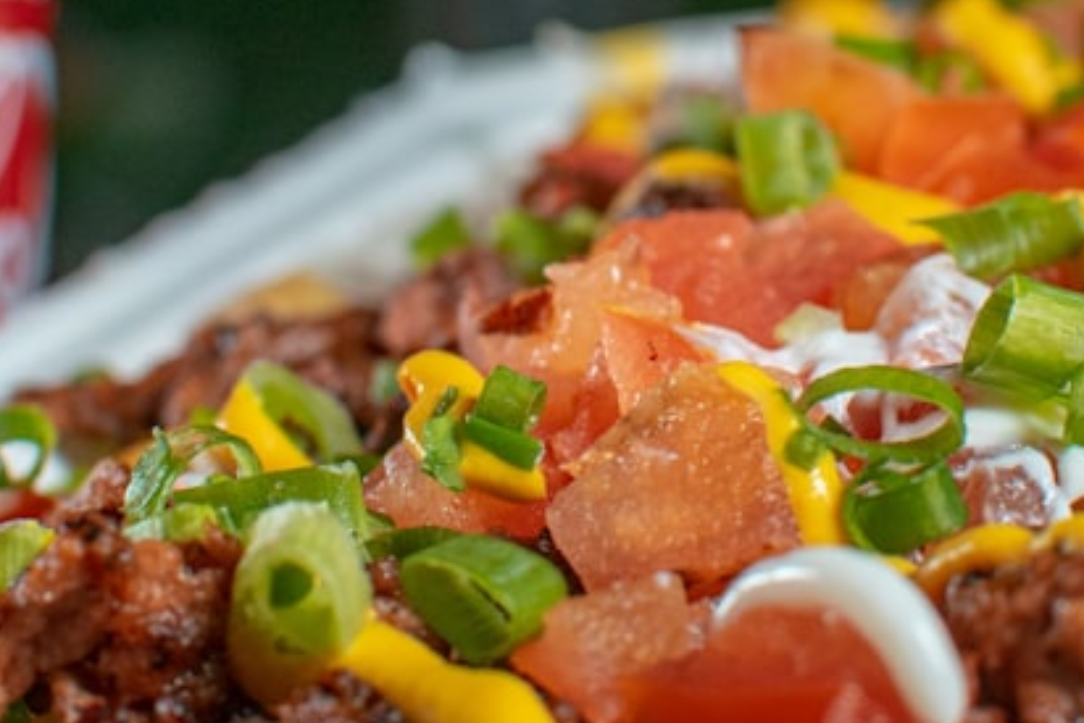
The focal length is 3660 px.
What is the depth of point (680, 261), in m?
0.30
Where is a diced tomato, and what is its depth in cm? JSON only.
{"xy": [756, 690], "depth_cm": 24.8}
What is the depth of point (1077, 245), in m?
0.30
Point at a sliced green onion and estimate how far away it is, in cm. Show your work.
Pixel: (295, 598)
Edge pixels: (269, 703), (319, 506)
Size in pixels = sqrt((319 - 269)^2 + (703 - 506)^2) = 203 px
Real size ≈ 1.4 cm
Distance = focal length * real size / size in pixels = 3660 * 1.4 / 203 = 25.2 cm
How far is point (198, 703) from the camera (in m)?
0.26
